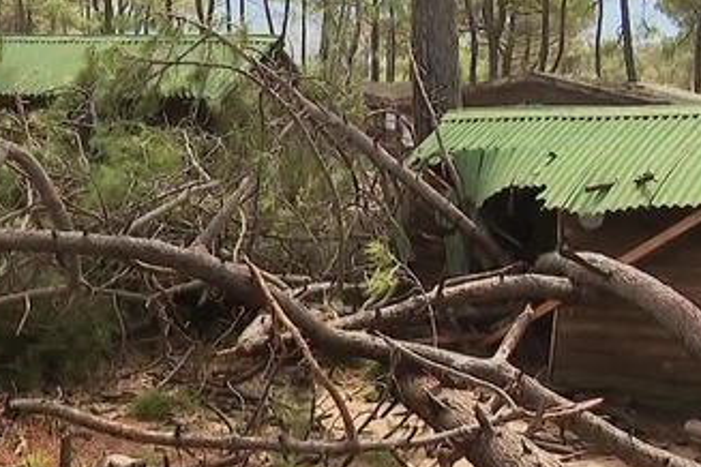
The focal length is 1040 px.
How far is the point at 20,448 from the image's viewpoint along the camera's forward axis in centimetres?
518

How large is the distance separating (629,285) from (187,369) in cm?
322

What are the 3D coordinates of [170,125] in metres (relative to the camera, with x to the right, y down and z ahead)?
(-1.51, -0.91, 8.70)

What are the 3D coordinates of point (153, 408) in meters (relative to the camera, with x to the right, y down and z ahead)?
(-1.30, 1.15, 6.79)

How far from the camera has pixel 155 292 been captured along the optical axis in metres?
6.89

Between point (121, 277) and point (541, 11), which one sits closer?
point (121, 277)

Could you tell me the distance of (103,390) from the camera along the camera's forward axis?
7.13 m

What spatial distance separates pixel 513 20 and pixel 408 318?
34.1 meters

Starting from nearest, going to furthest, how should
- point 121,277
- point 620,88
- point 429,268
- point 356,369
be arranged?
1. point 121,277
2. point 356,369
3. point 429,268
4. point 620,88

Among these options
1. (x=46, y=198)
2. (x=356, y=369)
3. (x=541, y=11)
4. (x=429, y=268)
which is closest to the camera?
(x=46, y=198)

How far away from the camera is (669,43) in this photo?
45.7 metres

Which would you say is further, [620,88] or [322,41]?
[620,88]

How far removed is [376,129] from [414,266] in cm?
152

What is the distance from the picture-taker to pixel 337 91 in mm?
8412

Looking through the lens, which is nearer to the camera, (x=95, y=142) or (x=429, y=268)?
(x=95, y=142)

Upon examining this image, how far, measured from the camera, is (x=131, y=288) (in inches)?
290

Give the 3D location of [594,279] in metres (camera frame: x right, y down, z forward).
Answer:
(1.80, 0.34, 7.65)

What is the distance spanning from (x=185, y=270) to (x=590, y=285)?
320cm

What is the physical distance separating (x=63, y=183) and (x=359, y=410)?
2709 mm

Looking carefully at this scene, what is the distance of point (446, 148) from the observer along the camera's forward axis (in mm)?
9787

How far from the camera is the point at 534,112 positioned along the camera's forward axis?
1030 centimetres

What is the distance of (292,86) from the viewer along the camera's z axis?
7561 millimetres

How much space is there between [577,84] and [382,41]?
24666mm
